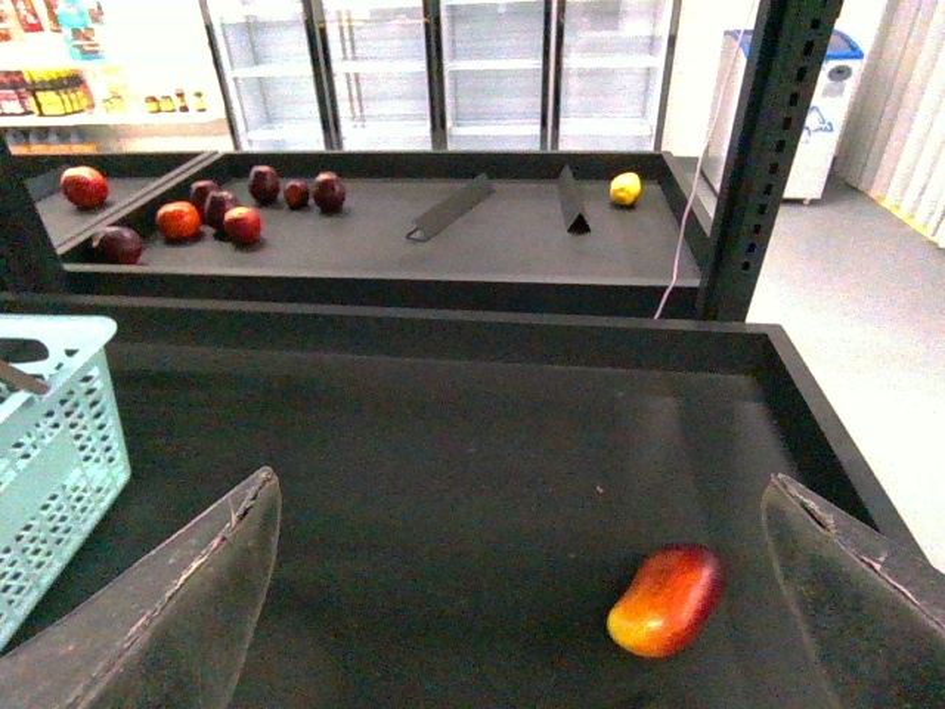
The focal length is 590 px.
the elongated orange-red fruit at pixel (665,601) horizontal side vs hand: right
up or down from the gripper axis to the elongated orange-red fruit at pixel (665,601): down
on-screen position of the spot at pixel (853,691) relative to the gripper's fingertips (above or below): below
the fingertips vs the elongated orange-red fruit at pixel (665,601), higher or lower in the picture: higher
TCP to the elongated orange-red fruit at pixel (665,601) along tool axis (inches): 9.0
